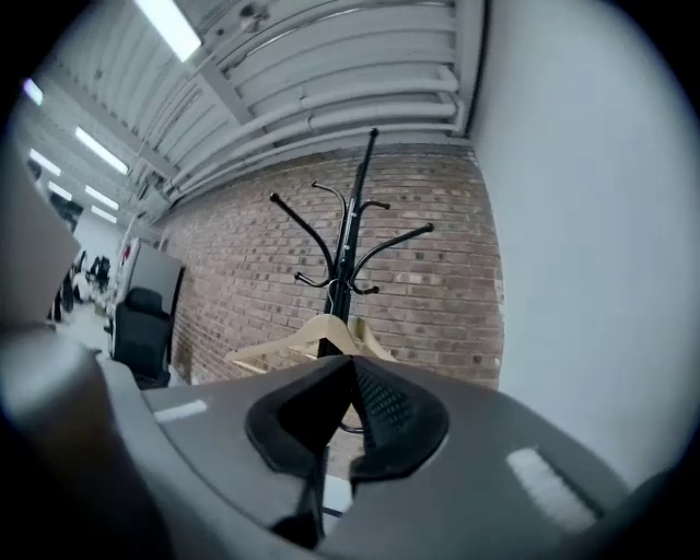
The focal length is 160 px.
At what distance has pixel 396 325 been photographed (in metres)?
0.701

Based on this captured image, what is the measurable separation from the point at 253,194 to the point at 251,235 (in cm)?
47.3

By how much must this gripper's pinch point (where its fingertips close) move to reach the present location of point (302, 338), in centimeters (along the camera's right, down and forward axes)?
(-8.5, 5.9, 16.9)

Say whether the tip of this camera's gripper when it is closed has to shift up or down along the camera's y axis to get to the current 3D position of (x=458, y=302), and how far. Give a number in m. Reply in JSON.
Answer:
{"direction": "down", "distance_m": 0.065}

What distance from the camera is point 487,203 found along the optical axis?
2.414 ft

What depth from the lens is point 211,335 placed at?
959mm

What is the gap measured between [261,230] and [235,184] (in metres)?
0.960

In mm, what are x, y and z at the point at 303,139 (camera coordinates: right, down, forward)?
(-397, -1066, 1039)

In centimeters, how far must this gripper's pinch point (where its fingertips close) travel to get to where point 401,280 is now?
68.1

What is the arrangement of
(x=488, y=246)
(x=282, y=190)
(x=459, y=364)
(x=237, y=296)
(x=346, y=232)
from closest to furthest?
1. (x=346, y=232)
2. (x=459, y=364)
3. (x=488, y=246)
4. (x=237, y=296)
5. (x=282, y=190)

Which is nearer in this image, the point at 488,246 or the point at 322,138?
the point at 488,246

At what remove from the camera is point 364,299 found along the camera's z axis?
76.9cm

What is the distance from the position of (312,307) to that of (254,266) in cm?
53.6

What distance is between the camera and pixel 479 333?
1.962ft

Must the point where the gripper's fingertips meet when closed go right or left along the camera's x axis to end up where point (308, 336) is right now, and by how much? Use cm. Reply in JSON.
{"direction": "left", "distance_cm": 7.3}

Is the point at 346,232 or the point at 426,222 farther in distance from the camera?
the point at 426,222

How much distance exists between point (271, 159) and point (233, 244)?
2.963 ft

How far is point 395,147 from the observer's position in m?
1.003

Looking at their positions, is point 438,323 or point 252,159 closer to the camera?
point 438,323

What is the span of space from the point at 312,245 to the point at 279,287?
0.309m

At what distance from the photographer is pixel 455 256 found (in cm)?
71.3

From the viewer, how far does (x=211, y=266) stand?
113.9cm

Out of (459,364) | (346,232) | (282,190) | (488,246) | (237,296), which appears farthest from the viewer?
(282,190)

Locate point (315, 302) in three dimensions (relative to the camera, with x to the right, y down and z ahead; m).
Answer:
(-0.200, 0.137, 0.828)

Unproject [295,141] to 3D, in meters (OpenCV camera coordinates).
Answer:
(-0.467, -1.073, 1.060)

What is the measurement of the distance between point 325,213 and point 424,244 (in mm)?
604

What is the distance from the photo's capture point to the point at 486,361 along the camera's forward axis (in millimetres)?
556
